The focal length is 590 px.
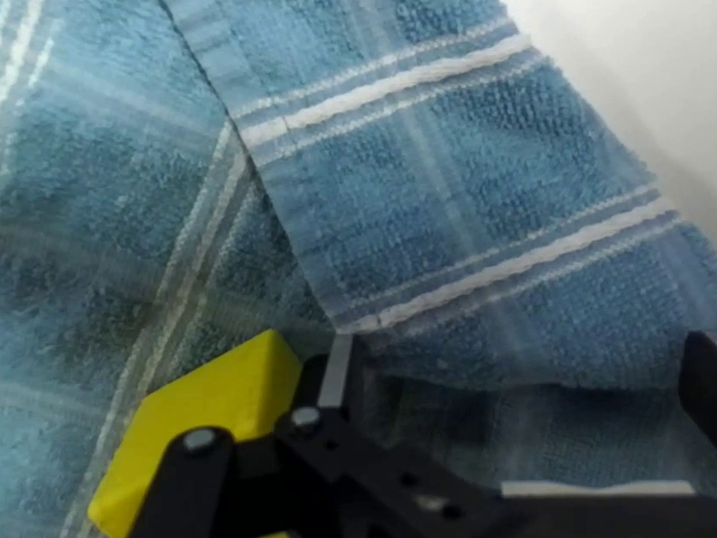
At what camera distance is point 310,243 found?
166 millimetres

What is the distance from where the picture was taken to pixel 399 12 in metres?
0.154

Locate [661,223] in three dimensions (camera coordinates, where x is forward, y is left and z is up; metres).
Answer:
(0.162, -0.086, 0.013)

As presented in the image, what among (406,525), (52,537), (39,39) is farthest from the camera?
(52,537)

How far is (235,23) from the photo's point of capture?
0.156m

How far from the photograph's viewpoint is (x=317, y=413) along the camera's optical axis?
11.4 centimetres

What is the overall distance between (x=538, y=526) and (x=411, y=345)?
94 mm

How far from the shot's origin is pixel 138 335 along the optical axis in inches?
7.54

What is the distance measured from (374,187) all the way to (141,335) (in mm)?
89

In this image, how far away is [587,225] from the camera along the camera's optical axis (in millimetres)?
163

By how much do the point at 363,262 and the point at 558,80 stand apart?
2.90 inches

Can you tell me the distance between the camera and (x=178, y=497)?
9.5cm

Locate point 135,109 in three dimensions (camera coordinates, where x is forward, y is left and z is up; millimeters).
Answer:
(163, 59, 43)

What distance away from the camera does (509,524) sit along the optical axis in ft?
0.256

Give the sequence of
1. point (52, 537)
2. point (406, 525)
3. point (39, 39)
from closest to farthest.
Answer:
point (406, 525) → point (39, 39) → point (52, 537)

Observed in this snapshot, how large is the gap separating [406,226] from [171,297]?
0.250 ft

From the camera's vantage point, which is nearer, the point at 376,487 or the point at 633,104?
the point at 376,487

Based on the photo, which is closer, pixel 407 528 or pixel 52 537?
pixel 407 528

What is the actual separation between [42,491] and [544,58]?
0.704 ft

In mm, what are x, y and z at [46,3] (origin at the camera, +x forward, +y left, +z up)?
(155, 78, 67)

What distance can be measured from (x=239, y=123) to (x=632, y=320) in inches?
4.77

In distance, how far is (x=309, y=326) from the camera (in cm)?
19.0
